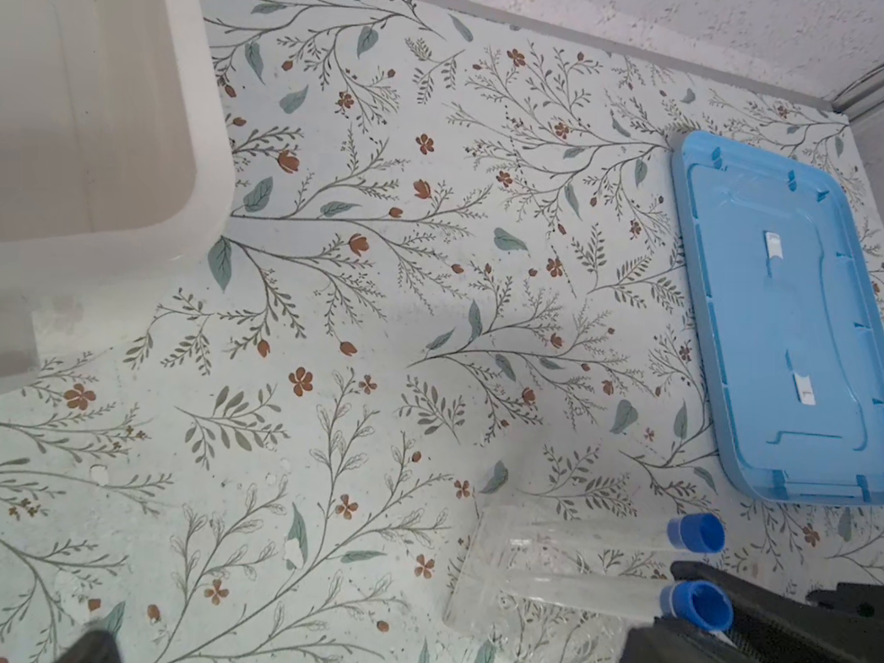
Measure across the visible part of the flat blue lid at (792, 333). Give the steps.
Real span ≈ 33.8 cm
Edge pixels: (756, 148), (827, 504)
Span in the image = √((827 - 756)² + (504 - 148)²) = 363 px
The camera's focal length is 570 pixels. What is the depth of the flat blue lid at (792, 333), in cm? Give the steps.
Depth = focal length · real span / span in the image = 570 · 33.8 / 363 = 53.1 cm
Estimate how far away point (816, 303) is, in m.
0.578
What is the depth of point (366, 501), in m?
0.362
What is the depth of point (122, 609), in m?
0.300
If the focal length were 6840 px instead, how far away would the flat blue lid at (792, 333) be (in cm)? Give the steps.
Depth = focal length · real span / span in the image = 6840 · 33.8 / 363 = 636.9 cm
